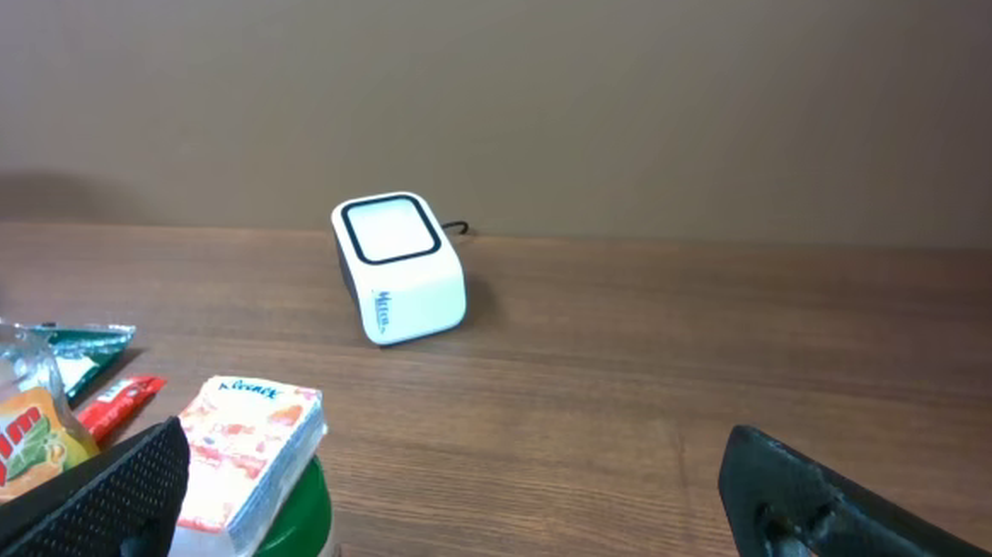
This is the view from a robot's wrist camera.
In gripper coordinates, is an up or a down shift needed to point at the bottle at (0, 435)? Down.
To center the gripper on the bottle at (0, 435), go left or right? Left!
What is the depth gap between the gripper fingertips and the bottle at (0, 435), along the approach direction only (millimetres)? Approximately 106 millimetres.
